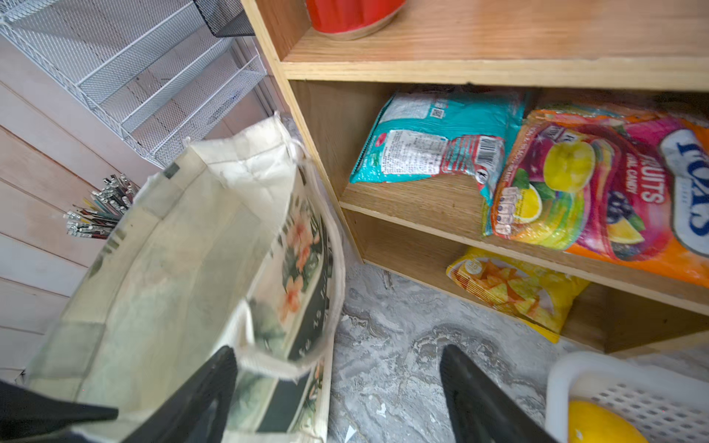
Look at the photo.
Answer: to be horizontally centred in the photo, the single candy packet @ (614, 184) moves left.
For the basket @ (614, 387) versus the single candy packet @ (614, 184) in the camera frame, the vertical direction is down.
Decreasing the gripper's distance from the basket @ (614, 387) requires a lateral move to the right.
